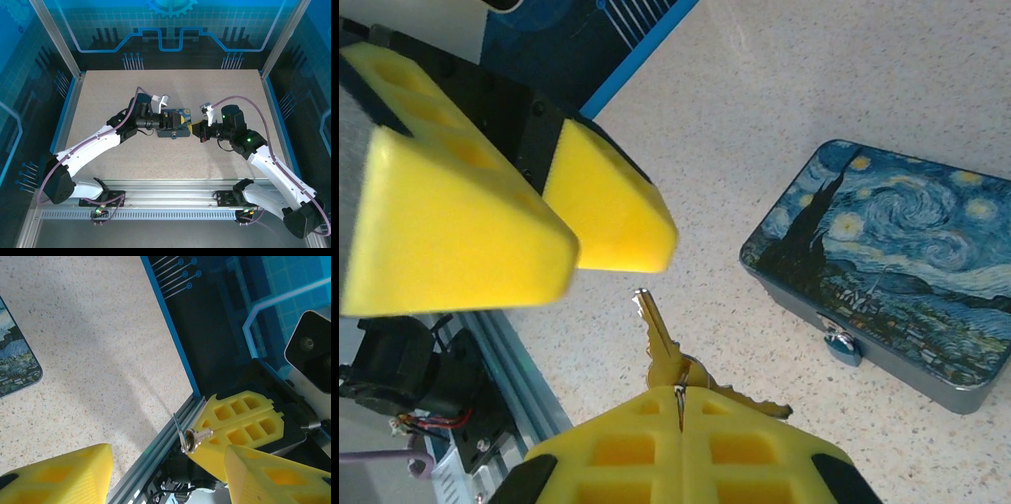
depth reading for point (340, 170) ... 6 centimeters
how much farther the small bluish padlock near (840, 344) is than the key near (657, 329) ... 19 centimeters
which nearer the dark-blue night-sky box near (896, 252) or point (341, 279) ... Point (341, 279)
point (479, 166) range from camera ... 8 centimeters
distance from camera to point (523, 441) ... 43 centimeters
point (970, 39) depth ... 40 centimeters
